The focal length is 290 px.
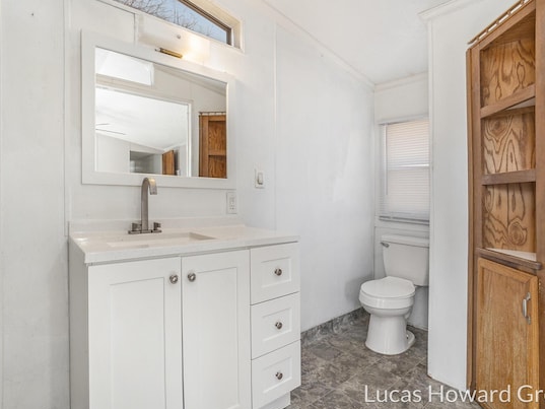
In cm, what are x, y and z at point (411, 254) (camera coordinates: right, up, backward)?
(115, -41, -243)

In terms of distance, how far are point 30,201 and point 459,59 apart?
7.64ft

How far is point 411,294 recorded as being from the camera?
214 cm

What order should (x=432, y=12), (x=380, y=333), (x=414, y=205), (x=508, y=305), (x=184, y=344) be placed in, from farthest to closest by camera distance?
(x=414, y=205) → (x=380, y=333) → (x=432, y=12) → (x=508, y=305) → (x=184, y=344)

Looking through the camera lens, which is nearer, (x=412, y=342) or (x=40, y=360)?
(x=40, y=360)

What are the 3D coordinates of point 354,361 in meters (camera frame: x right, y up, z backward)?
(0.57, -1.09, -2.04)

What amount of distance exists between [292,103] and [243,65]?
1.57 feet

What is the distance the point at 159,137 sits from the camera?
5.12 ft

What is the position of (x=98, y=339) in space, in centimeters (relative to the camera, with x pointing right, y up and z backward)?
(-57, -44, -96)

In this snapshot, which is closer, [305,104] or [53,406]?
[53,406]

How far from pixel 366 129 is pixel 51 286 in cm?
271

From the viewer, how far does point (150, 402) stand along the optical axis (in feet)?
3.49

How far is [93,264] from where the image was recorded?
0.95 m

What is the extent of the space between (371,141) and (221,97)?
1734 mm

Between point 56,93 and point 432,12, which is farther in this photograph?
point 432,12

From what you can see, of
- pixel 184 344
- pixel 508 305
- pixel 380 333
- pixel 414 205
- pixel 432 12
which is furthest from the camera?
pixel 414 205

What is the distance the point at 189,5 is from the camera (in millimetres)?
1706

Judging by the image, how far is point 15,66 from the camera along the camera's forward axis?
1.17 metres

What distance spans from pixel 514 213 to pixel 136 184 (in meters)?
1.95

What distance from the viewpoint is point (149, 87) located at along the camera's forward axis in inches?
60.4

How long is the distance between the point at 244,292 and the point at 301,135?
1.37m

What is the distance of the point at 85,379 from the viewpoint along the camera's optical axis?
1040mm

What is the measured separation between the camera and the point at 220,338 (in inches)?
48.4
